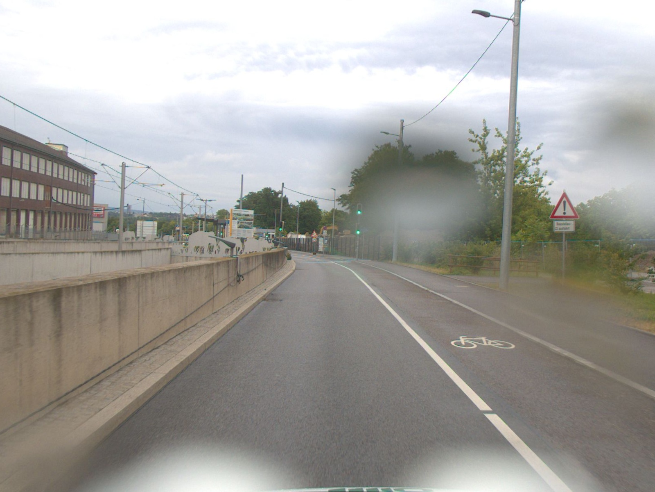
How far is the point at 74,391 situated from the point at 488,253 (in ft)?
101

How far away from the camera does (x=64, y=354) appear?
5.54 meters

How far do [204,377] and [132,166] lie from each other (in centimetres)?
5013

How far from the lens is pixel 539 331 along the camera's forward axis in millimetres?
11492

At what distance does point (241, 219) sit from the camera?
74812mm

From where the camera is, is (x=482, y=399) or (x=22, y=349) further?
(x=482, y=399)

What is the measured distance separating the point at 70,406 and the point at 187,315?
480cm

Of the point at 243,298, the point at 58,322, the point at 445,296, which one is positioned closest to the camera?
the point at 58,322

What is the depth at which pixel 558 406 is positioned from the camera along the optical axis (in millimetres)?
6377

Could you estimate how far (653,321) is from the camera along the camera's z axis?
12915 millimetres

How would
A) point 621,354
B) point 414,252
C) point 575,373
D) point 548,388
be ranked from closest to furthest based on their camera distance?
point 548,388 → point 575,373 → point 621,354 → point 414,252

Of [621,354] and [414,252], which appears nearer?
[621,354]

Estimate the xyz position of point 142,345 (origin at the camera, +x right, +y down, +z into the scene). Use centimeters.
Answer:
(-219, 111, 789)

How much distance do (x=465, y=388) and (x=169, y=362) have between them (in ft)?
11.0

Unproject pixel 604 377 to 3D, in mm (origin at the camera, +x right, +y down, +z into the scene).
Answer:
(3275, 1484, 7748)

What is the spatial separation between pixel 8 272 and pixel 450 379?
2125 cm

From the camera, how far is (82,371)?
5.95m

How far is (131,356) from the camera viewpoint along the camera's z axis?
7505 mm

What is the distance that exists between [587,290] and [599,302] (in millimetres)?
5644

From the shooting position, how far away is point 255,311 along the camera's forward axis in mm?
14257

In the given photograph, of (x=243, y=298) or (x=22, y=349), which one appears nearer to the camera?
(x=22, y=349)

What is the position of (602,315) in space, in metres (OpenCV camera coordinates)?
(5.91, 1.41, 14.04)

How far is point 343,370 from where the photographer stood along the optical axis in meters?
8.04
